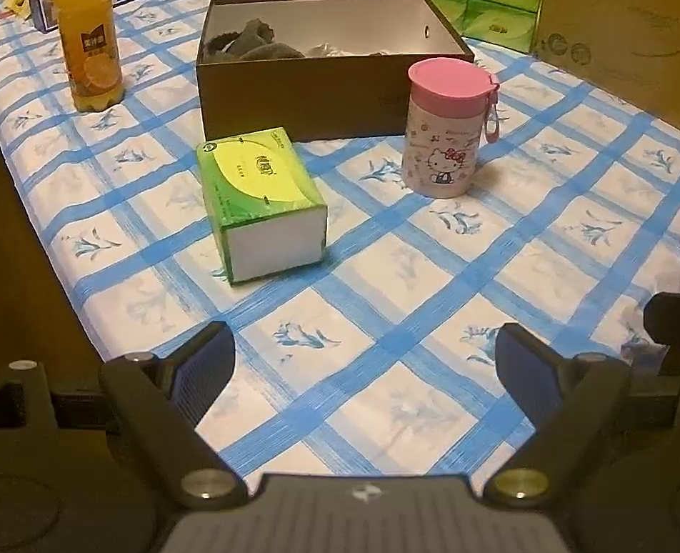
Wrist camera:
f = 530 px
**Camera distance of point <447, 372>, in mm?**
The z-distance from the camera to point <447, 372> is 449 mm.

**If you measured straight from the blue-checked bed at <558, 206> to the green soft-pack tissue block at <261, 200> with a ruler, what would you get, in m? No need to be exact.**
The real-world distance between the blue-checked bed at <558, 206> and the green soft-pack tissue block at <261, 200> is approximately 0.35 m.

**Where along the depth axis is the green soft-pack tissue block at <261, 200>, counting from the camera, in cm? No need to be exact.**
The green soft-pack tissue block at <261, 200> appears at a camera distance of 47 cm.

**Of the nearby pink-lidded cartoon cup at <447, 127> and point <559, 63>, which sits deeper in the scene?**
Of the nearby pink-lidded cartoon cup at <447, 127> and point <559, 63>, the camera is farther from point <559, 63>.

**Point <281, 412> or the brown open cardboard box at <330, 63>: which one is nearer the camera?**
Of the brown open cardboard box at <330, 63> and point <281, 412>, the one nearer the lens is point <281, 412>.

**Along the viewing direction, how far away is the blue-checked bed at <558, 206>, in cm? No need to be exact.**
The camera sees the blue-checked bed at <558, 206> at a depth of 59 cm.

